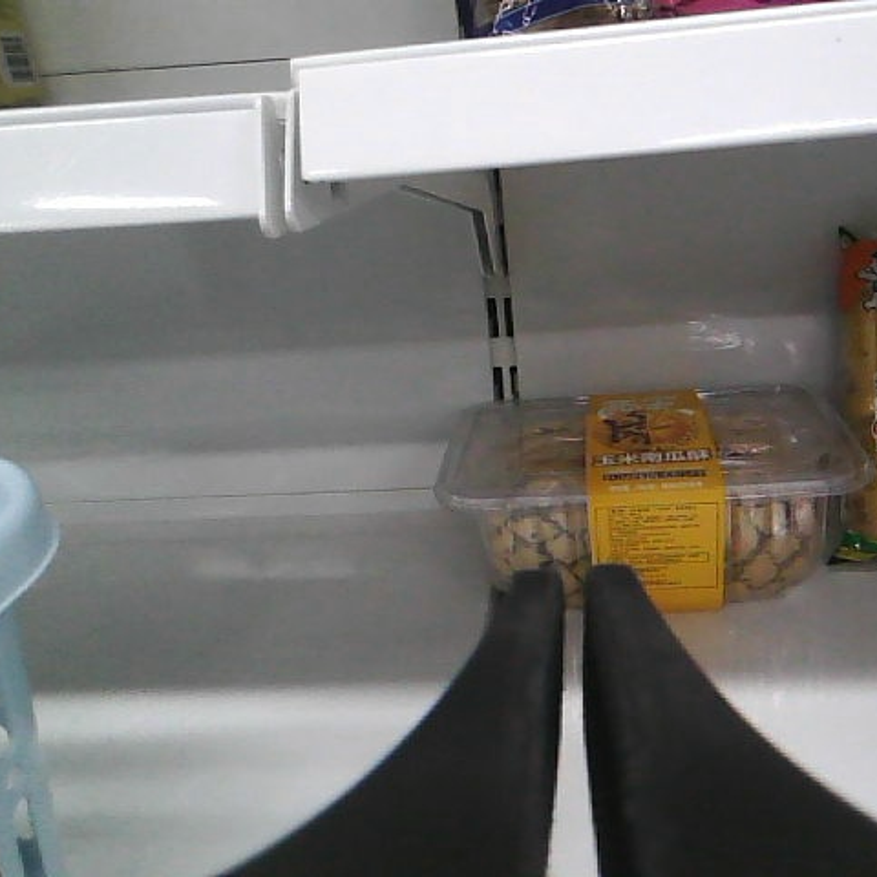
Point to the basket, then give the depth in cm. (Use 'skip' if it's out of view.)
(4, 550), 23.1 cm
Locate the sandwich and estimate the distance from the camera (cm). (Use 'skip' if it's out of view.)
skip
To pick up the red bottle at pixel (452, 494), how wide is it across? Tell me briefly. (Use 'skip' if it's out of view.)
skip
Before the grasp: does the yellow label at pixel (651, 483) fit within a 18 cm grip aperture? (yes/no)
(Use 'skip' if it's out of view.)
yes
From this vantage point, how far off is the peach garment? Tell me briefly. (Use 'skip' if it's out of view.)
skip
